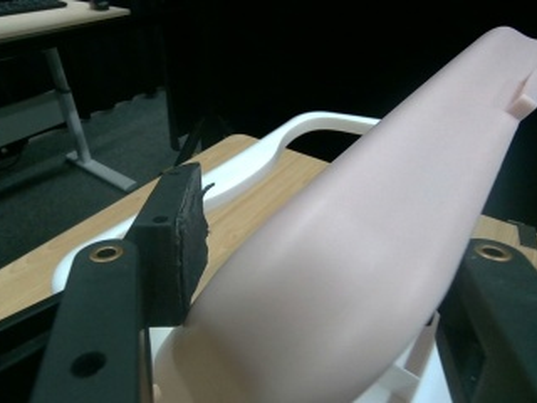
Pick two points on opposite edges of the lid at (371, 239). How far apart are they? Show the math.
Actual span ~ 3.3 cm
Edge pixels: (313, 181), (437, 305)
Apparent span = sqrt((437 - 313)**2 + (305 - 181)**2) = 175 px
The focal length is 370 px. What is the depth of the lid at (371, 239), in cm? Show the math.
Depth = focal length * actual span / apparent span = 370 * 3.3 / 175 = 7.0 cm
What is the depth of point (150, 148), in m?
1.995
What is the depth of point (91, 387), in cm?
4.7
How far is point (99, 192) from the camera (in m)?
1.667
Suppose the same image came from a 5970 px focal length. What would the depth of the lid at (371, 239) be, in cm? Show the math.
Depth = focal length * actual span / apparent span = 5970 * 3.3 / 175 = 112.6 cm
